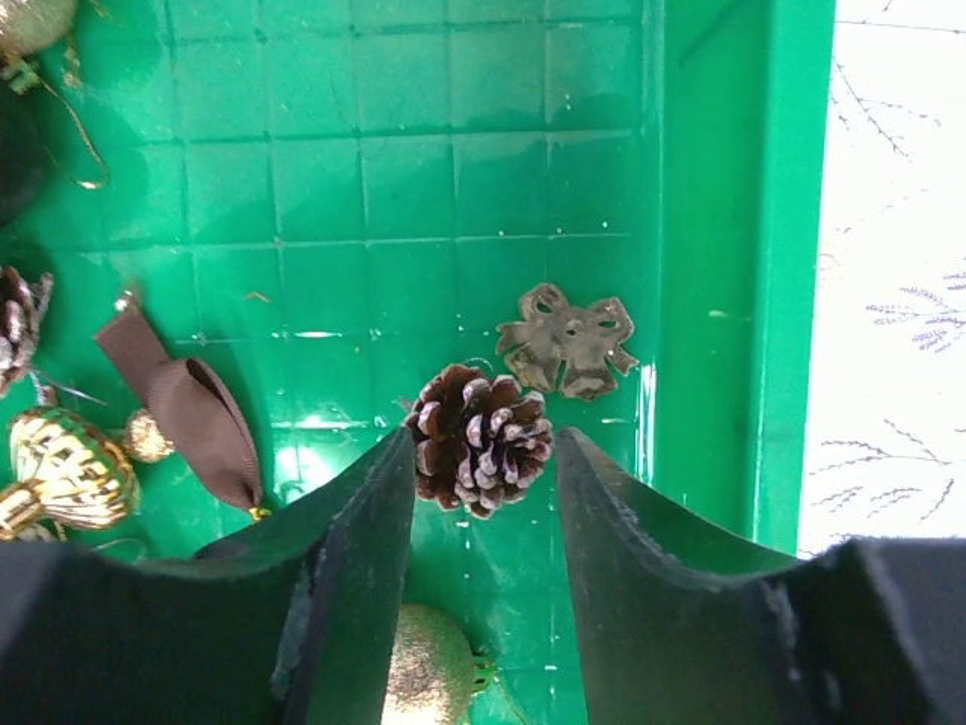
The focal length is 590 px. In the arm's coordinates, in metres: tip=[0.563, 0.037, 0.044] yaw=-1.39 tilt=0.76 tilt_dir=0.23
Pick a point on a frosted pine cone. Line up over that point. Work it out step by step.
Frosted pine cone: at (480, 429)
Going straight down, the gripper lands at: (482, 445)
Error right in the picture ~ 0.000 m
Error up in the picture ~ 0.004 m
Picture right, in the arm's axes = (cos(yaw), sin(yaw)) = (cos(-1.39), sin(-1.39)) = (0.180, -0.984)
Picture up, in the arm's axes = (-sin(yaw), cos(yaw)) = (0.984, 0.180)
Move = error right * picture right + error up * picture up = 0.000 * (0.180, -0.984) + 0.004 * (0.984, 0.180) = (0.004, 0.001) m
New position = tip + move = (0.563, 0.037) + (0.004, 0.001) = (0.567, 0.038) m
Length of the move = sqrt(0.004**2 + 0.001**2) = 0.004 m
Lined up to begin with (within 0.02 m)? 0.004 < 0.02, so yes
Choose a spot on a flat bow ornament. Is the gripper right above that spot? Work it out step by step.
Flat bow ornament: at (568, 340)
Going straight down, the gripper lands at: (482, 445)
Error right in the picture ~ 0.023 m
Error up in the picture ~ 0.025 m
Picture right, in the arm's axes = (cos(yaw), sin(yaw)) = (cos(-1.39), sin(-1.39)) = (0.180, -0.984)
Picture up, in the arm's axes = (-sin(yaw), cos(yaw)) = (0.984, 0.180)
Move = error right * picture right + error up * picture up = 0.023 * (0.180, -0.984) + 0.025 * (0.984, 0.180) = (0.029, -0.018) m
New position = tip + move = (0.563, 0.037) + (0.029, -0.018) = (0.592, 0.019) m
Length of the move = sqrt(0.029**2 + (-0.018)**2) = 0.034 m
Lined up (within 0.02 m)? 0.034 >= 0.02, so no
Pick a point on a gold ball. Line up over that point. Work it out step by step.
Gold ball: at (429, 665)
Going straight down, the gripper lands at: (482, 445)
Error right in the picture ~ -0.015 m
Error up in the picture ~ -0.059 m
Picture right, in the arm's axes = (cos(yaw), sin(yaw)) = (cos(-1.39), sin(-1.39)) = (0.180, -0.984)
Picture up, in the arm's axes = (-sin(yaw), cos(yaw)) = (0.984, 0.180)
Move = error right * picture right + error up * picture up = -0.015 * (0.180, -0.984) + (-0.059) * (0.984, 0.180) = (-0.061, 0.004) m
New position = tip + move = (0.563, 0.037) + (-0.061, 0.004) = (0.502, 0.041) m
Length of the move = sqrt((-0.061)**2 + 0.004**2) = 0.061 m
Lined up to begin with (within 0.02 m)? 0.061 >= 0.02, so no
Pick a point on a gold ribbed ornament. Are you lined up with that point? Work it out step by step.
Gold ribbed ornament: at (67, 461)
Going straight down, the gripper lands at: (482, 445)
Error right in the picture ~ -0.108 m
Error up in the picture ~ -0.004 m
Picture right, in the arm's axes = (cos(yaw), sin(yaw)) = (cos(-1.39), sin(-1.39)) = (0.180, -0.984)
Picture up, in the arm's axes = (-sin(yaw), cos(yaw)) = (0.984, 0.180)
Move = error right * picture right + error up * picture up = -0.108 * (0.180, -0.984) + (-0.004) * (0.984, 0.180) = (-0.023, 0.106) m
New position = tip + move = (0.563, 0.037) + (-0.023, 0.106) = (0.540, 0.143) m
Length of the move = sqrt((-0.023)**2 + 0.106**2) = 0.108 m
Lined up (within 0.02 m)? 0.108 >= 0.02, so no
